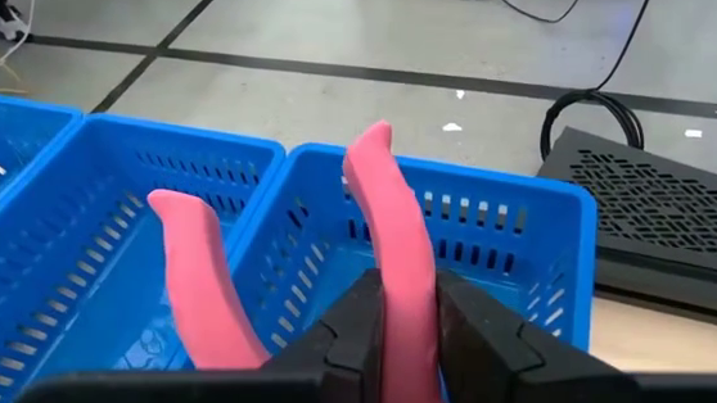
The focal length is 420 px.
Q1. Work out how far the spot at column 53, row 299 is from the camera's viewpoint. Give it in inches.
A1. around 7.6 in

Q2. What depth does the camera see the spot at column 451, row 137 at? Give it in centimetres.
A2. around 138.0 cm

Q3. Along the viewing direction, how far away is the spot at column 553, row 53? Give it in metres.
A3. around 1.552 m

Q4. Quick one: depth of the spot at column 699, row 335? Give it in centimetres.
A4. around 15.7 cm

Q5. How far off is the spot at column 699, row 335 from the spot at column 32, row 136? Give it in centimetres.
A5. around 33.7 cm

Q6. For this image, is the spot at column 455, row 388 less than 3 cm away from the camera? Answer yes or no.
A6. no

